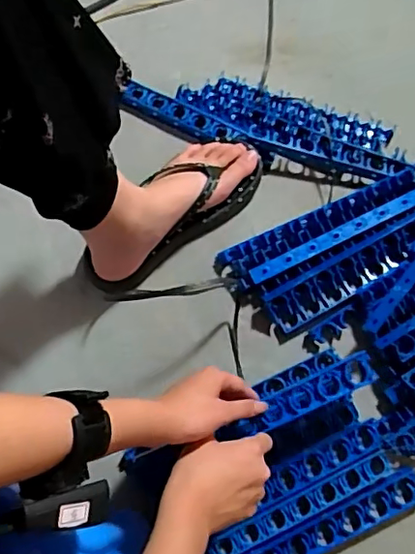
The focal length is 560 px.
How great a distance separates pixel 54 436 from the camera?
0.349 m

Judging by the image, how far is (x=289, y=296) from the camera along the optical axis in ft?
2.054

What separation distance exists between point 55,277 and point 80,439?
31.6cm

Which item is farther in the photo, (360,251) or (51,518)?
(360,251)

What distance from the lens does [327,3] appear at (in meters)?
0.796

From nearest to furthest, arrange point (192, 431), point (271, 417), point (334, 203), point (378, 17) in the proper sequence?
point (192, 431), point (271, 417), point (334, 203), point (378, 17)

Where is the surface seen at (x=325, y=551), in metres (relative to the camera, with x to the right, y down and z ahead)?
(0.121, 0.281, 0.559)

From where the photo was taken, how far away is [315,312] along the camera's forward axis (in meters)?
0.649

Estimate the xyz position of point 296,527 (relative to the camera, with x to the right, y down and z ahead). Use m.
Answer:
(0.092, 0.257, 0.562)

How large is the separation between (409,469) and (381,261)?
0.765 feet

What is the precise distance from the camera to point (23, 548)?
0.407m

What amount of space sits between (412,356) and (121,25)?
1.898ft

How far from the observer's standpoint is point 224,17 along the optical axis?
78.0 centimetres

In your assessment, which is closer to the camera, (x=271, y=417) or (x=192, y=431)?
(x=192, y=431)

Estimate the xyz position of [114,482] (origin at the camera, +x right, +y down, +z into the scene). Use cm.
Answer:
(-9.9, 22.0, 58.6)

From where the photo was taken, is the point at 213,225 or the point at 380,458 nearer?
the point at 380,458

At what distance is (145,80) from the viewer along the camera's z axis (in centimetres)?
74.3

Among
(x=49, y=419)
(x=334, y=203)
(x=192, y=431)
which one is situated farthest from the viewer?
(x=334, y=203)

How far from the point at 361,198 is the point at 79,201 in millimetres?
354

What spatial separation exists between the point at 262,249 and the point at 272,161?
0.123 meters

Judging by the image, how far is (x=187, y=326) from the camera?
0.640 metres

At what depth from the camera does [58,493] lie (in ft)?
1.202

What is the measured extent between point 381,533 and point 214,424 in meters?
0.254
